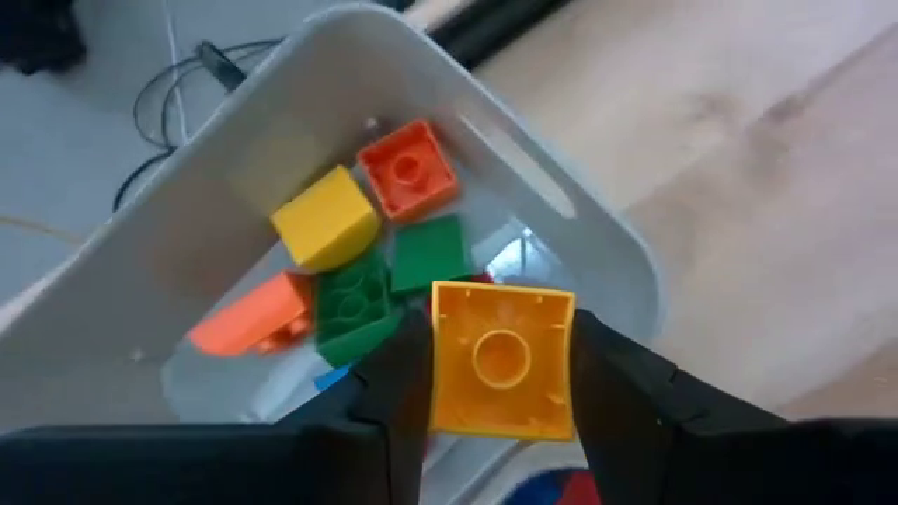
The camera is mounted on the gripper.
If a level laser beam moves upward across the image from its bottom, which of the yellow block near (326, 216) or the square orange-yellow block near (501, 361) does it cross first? Answer: the square orange-yellow block
Suppose the yellow block near (326, 216) gets packed so it sits right over the square orange-yellow block near (501, 361). In the photo, does the yellow block near (326, 216) move left or right? Answer: right
In a Cartesian frame with y pointing up over the image, would subtracting the y of the orange block near (256, 313) from the y of the yellow block near (326, 216) give a negative or positive number? Answer: positive
Which should a helper touch first if told to work through the objects from right to left in this photo, the orange block near (256, 313) or the square orange-yellow block near (501, 361)? Answer: the square orange-yellow block
If this photo were flipped vertically, which side of the red block near (409, 170) would the orange block near (256, 313) appear on, left or right? Answer: left
